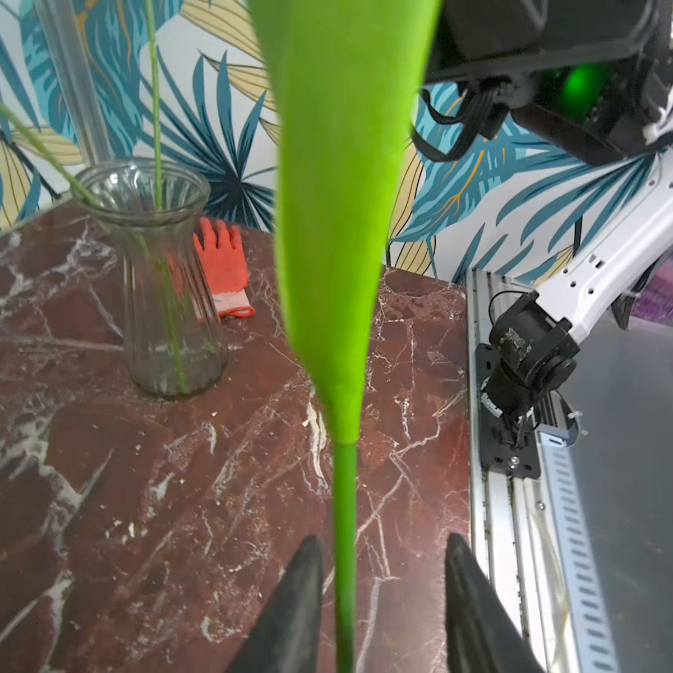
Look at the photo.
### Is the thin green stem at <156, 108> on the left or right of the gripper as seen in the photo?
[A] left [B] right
[A]

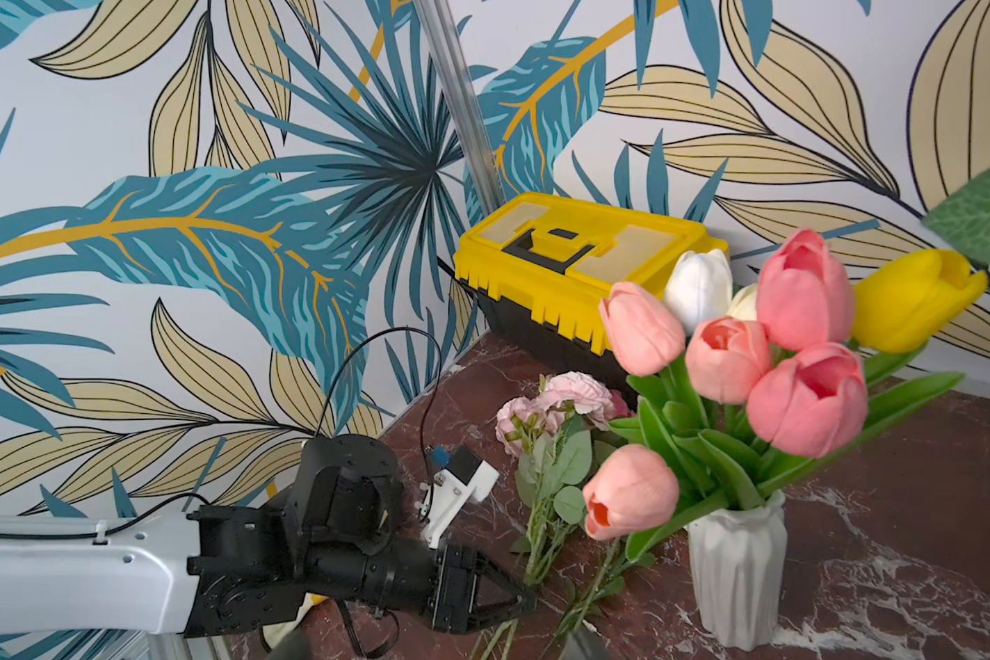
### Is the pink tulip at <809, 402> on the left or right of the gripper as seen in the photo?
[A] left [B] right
[B]

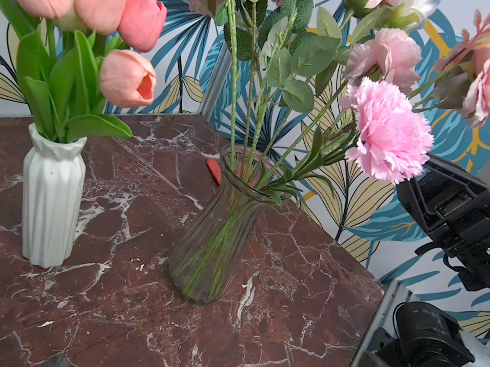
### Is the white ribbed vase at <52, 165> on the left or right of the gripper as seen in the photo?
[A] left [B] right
[A]

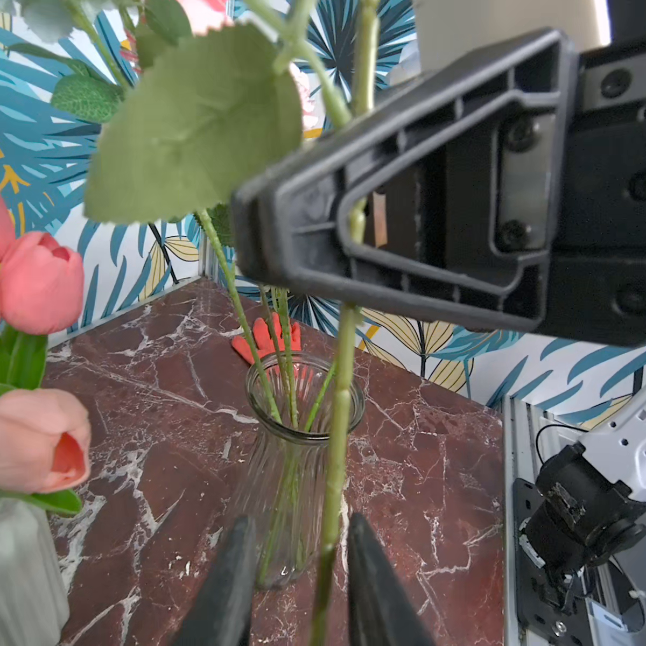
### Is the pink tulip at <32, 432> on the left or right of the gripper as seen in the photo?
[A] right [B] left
[B]

